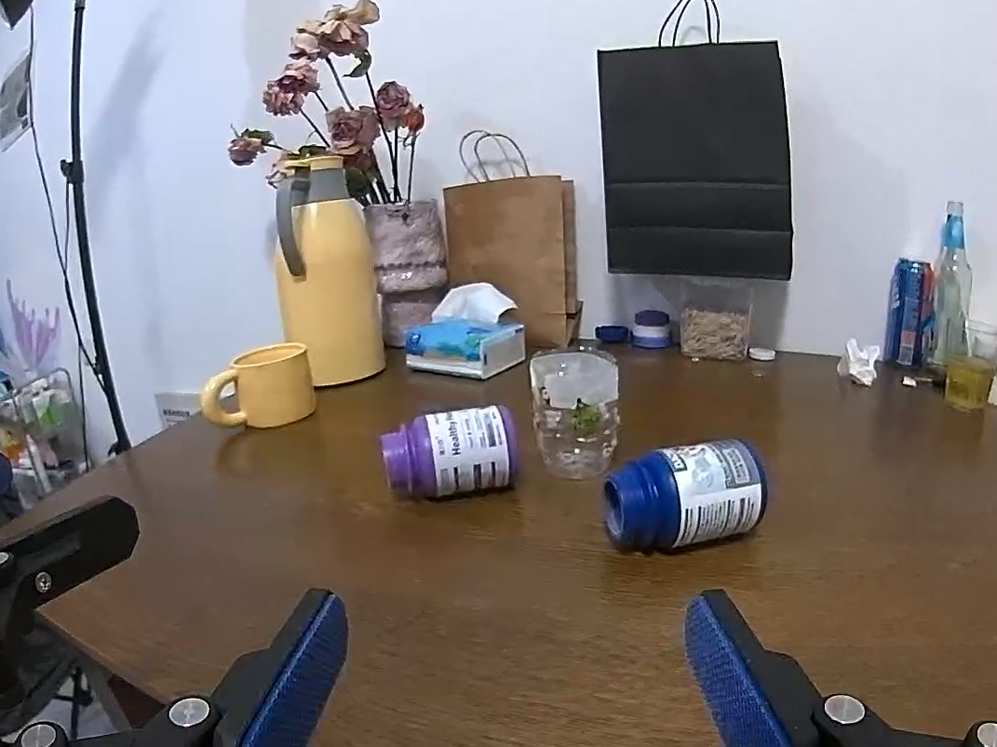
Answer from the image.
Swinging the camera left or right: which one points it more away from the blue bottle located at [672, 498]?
left

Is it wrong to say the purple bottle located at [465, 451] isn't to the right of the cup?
yes

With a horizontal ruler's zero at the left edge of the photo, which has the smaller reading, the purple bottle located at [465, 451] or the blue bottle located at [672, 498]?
the purple bottle

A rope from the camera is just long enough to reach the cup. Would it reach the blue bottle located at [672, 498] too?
yes

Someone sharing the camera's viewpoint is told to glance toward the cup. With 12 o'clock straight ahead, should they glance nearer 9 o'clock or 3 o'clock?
9 o'clock

